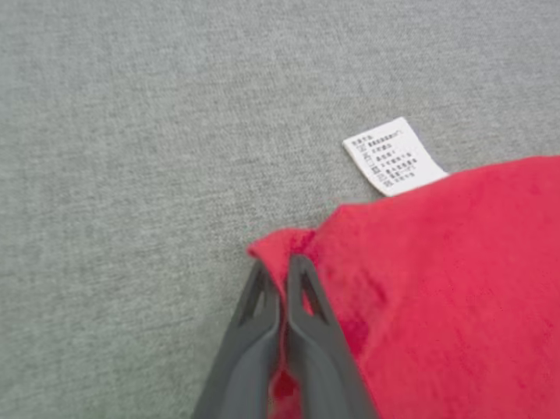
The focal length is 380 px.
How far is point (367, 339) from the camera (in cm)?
10.7
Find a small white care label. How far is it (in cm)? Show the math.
Location: (392, 156)
Edge pixels: (372, 128), (415, 188)
Size in the image = √((415 − 372)² + (188 − 128)²) = 74 px
Real size ≈ 2.6 cm
Distance = focal length × real size ÷ size in the image = 380 × 2.6 ÷ 74 = 13.4 cm
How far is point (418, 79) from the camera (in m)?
0.14
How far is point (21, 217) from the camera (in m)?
0.11
